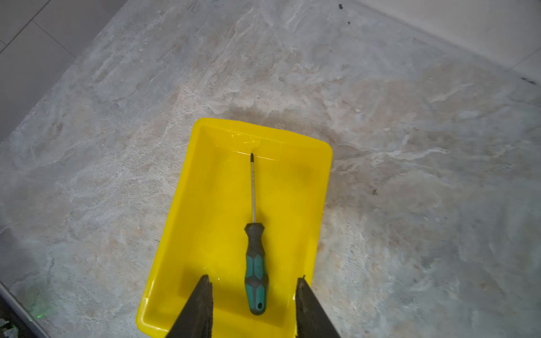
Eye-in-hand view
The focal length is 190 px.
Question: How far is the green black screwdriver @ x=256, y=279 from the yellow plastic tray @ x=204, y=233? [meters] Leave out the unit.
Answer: 0.104

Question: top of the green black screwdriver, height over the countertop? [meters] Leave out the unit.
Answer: 0.034

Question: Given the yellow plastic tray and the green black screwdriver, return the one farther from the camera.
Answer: yellow plastic tray

